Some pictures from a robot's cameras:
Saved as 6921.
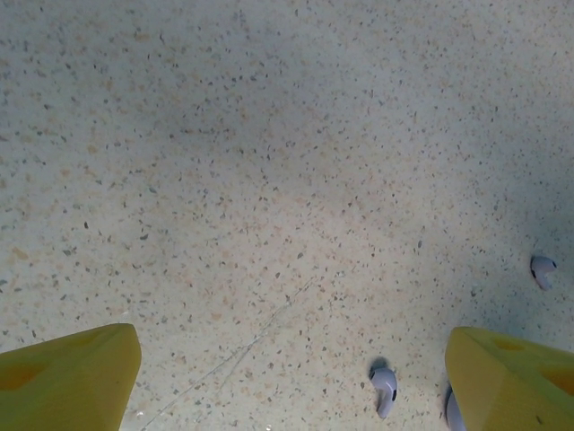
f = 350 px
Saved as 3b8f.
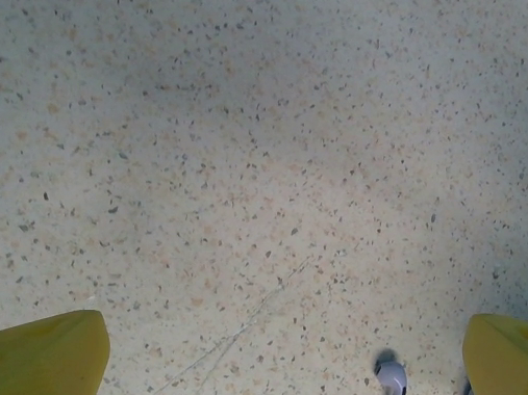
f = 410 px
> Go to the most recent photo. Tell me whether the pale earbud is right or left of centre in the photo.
right
